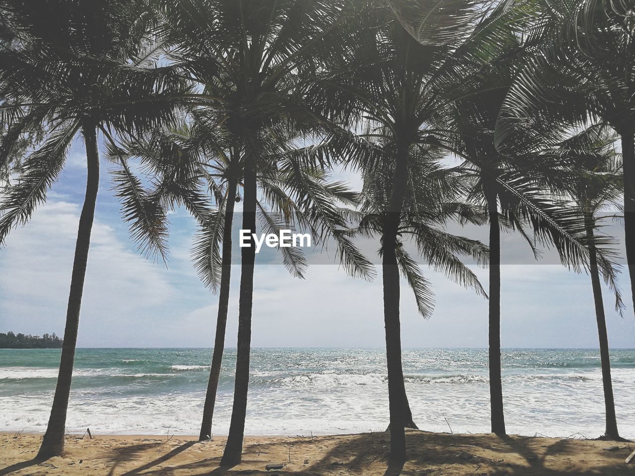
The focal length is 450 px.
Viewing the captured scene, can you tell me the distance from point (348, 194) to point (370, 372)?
3011 cm

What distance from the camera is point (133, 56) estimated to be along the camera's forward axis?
8156 millimetres

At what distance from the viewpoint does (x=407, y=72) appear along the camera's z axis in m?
6.95

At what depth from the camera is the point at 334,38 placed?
6.76m

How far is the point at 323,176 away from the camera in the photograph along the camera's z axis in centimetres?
984

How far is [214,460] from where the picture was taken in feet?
24.6

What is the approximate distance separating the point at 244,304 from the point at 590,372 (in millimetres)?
37570

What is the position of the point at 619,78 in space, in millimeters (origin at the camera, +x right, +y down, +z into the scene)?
(4083, -2157, 6070)

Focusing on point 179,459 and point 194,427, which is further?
point 194,427

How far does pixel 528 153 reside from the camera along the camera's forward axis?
22.6ft

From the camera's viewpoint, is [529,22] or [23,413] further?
[23,413]

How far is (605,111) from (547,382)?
1022 inches

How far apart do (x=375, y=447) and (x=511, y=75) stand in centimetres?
641

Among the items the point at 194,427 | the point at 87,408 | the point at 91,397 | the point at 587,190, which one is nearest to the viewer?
the point at 587,190

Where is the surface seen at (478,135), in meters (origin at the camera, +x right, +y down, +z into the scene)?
(2.79, -1.78, 7.76)

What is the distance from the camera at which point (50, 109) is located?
752 centimetres

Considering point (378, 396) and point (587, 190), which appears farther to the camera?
point (378, 396)

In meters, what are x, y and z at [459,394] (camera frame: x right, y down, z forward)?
(6.92, 7.64, 21.92)

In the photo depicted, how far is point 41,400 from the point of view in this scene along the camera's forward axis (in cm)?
1920

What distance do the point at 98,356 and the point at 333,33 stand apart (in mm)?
54716

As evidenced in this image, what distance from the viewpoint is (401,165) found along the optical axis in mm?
7465

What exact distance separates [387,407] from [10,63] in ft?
54.6

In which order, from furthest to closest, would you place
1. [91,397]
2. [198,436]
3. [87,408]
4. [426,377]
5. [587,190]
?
1. [426,377]
2. [91,397]
3. [87,408]
4. [198,436]
5. [587,190]
